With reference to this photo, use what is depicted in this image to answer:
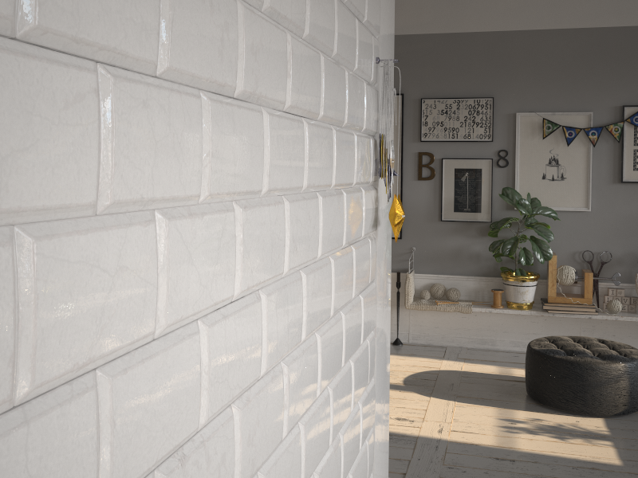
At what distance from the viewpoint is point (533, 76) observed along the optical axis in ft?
18.5

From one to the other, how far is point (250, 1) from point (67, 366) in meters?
0.52

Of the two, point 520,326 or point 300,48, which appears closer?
point 300,48

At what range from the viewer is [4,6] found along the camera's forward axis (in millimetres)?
425

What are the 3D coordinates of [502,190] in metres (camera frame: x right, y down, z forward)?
(1.41, -0.38, 5.42)

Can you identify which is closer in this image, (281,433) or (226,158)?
(226,158)

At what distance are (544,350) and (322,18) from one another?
12.5 ft

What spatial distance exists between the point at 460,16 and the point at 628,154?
1735 millimetres

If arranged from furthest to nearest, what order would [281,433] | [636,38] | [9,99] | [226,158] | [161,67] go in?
[636,38] > [281,433] > [226,158] > [161,67] > [9,99]

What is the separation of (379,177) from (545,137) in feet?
14.1

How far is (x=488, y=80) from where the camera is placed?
5.73 metres

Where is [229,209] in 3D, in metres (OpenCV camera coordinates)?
(-0.10, -0.03, 0.80)

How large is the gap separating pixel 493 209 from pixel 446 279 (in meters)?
0.70

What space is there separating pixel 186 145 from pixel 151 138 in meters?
0.07

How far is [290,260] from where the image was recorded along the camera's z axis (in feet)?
3.40

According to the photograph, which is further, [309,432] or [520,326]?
[520,326]

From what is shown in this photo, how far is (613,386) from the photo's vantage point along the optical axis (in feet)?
14.0

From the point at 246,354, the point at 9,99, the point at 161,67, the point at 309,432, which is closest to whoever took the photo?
the point at 9,99

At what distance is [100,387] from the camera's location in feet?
1.86

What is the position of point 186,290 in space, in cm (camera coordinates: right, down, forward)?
(-13, 5, 70)

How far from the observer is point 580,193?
562 centimetres

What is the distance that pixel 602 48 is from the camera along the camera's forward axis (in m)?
5.49

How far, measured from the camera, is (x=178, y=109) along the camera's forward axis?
661 mm
